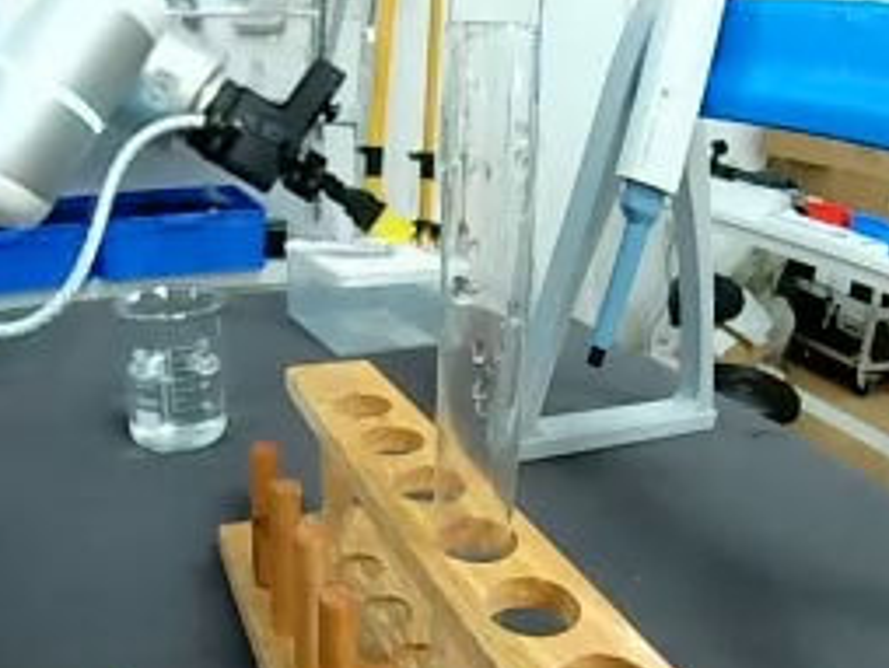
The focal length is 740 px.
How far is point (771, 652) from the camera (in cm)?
27.0
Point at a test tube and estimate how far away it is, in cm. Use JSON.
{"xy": [495, 57], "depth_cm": 13.2}
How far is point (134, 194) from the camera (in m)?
2.04
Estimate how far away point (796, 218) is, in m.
1.84
